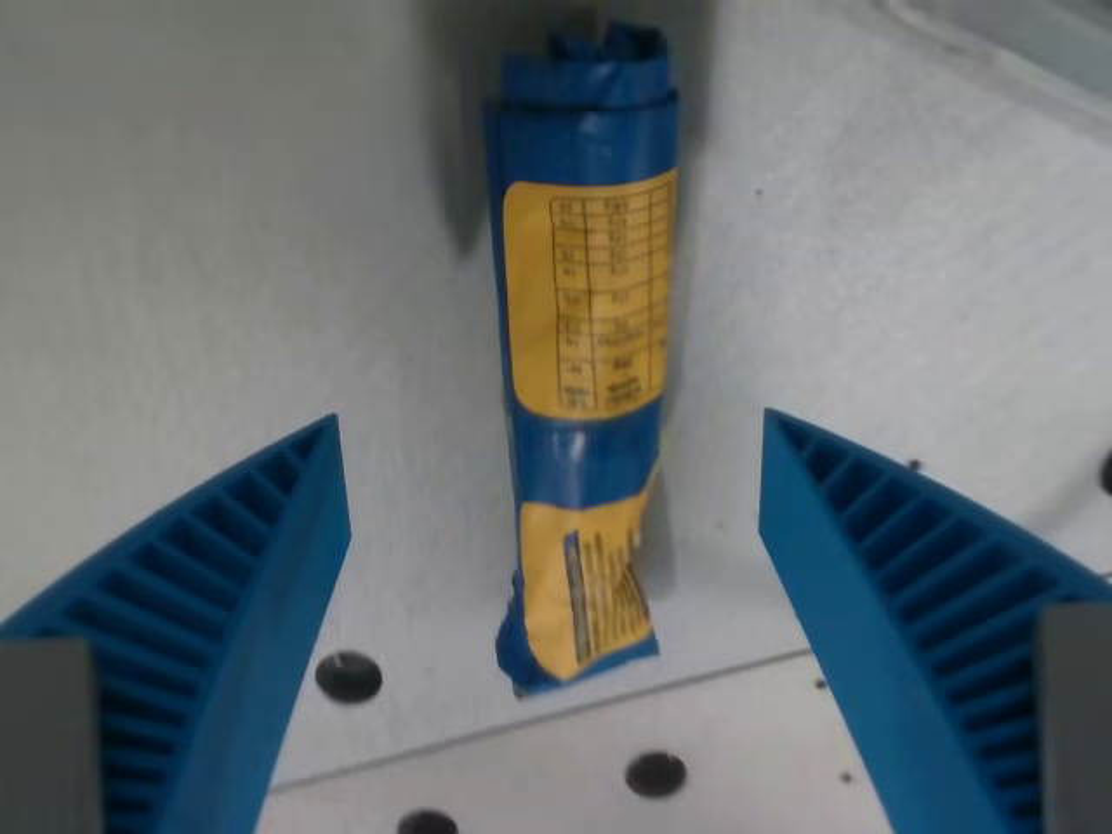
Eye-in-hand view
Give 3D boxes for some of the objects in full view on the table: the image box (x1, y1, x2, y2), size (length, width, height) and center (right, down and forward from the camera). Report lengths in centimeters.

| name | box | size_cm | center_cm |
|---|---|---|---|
| blue and yellow packet | [486, 24, 678, 693] | [14.7, 3.6, 3.5] | [0.5, -0.7, 23.4] |

